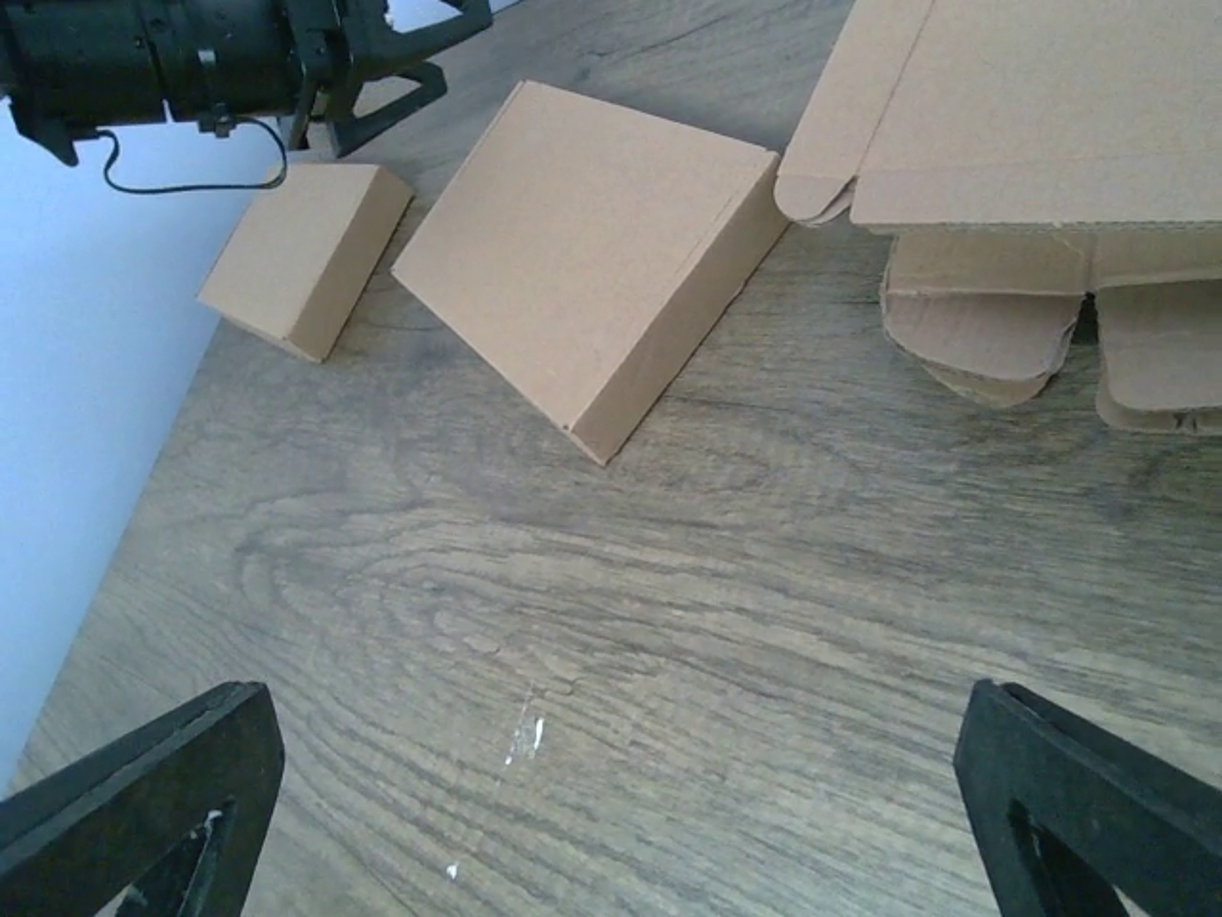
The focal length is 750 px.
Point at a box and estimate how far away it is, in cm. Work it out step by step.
Location: (596, 234)
Edges: (495, 365), (676, 124)
Apparent size = sqrt((676 - 495)^2 + (365 - 124)^2) = 301 px
Real size: about 13.1 cm
Distance = focal length * real size / apparent size = 750 * 13.1 / 301 = 32.6 cm
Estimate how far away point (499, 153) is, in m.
0.397
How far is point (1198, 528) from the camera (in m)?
0.185
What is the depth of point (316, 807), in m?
0.347
